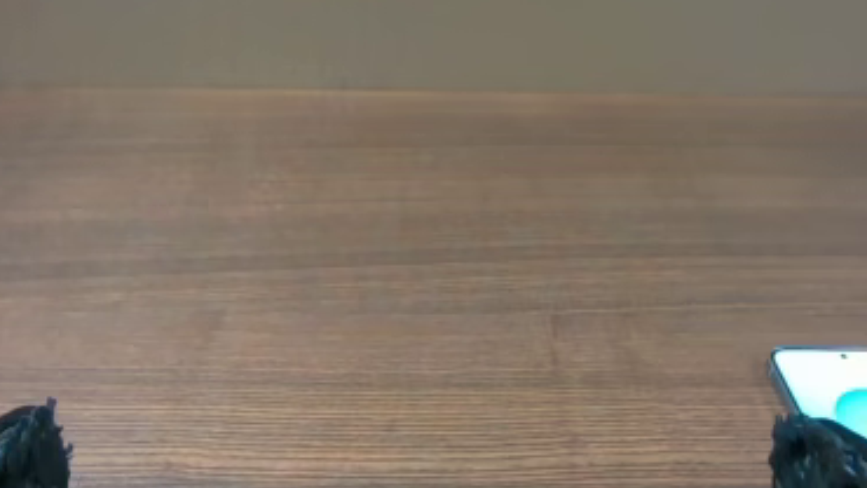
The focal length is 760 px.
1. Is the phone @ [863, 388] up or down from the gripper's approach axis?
Go down.
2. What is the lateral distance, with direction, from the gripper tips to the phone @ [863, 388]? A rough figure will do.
8 in to the right, more or less.
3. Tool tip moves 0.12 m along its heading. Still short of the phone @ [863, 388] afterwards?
Yes.
